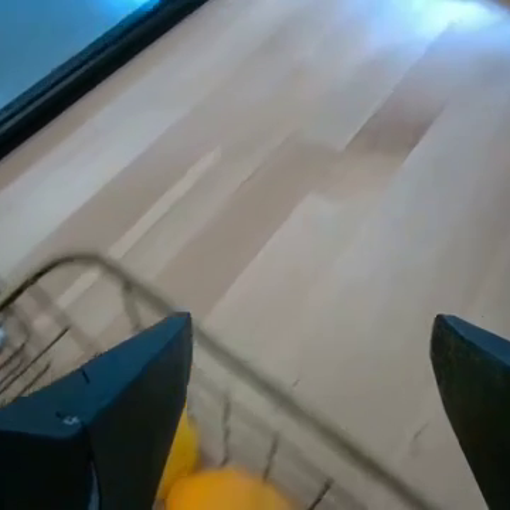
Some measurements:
**Question:** Question for the scene: gripper goes 10 cm ahead in its facing direction — is the deeper orange-yellow fruit at (218, 489) still beyond it?
**Answer:** no

**Question:** The yellow lemon at (184, 451): lateral and vertical shift needed to align the TCP?
**Answer:** It needs 4.8 cm to the left and 11.5 cm down.

**Question:** Where do I need to move, side to side and up and down, to be pointing at the deeper orange-yellow fruit at (218, 489)?
**Answer:** The offset is 2.9 cm to the left and 11.4 cm down.

